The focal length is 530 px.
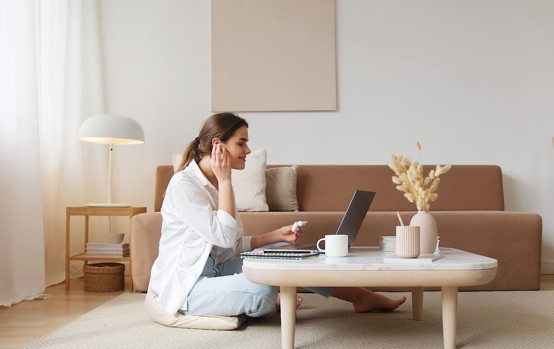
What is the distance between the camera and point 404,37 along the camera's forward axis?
13.2 ft

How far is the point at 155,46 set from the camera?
13.4 ft

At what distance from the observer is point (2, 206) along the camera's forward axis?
9.13 feet

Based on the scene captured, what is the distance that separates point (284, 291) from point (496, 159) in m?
2.81

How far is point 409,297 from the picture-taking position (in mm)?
2834

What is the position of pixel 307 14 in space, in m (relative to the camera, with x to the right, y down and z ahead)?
(0.23, -1.22, 4.02)

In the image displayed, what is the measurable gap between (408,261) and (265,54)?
268cm

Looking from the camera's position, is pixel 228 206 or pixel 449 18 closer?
pixel 228 206

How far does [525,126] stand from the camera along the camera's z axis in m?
3.96

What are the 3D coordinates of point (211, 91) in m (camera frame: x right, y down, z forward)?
(-0.50, -0.64, 4.04)

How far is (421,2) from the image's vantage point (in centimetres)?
402

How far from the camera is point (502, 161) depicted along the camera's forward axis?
13.0 feet

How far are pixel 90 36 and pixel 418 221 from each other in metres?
3.08

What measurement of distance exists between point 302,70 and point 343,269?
102 inches

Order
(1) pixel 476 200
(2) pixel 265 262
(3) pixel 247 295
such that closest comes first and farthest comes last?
(2) pixel 265 262 → (3) pixel 247 295 → (1) pixel 476 200

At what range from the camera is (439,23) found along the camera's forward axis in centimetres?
400

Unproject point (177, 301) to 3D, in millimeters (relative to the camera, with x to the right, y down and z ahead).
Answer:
(-392, 502, 2076)

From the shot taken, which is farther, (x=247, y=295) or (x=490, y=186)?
(x=490, y=186)

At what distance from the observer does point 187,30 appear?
13.3 feet

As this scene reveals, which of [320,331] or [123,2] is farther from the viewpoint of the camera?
[123,2]

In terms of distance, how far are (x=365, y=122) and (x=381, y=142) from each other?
7.3 inches

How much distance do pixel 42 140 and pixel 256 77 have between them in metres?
1.57

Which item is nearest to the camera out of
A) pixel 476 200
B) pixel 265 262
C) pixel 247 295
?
pixel 265 262
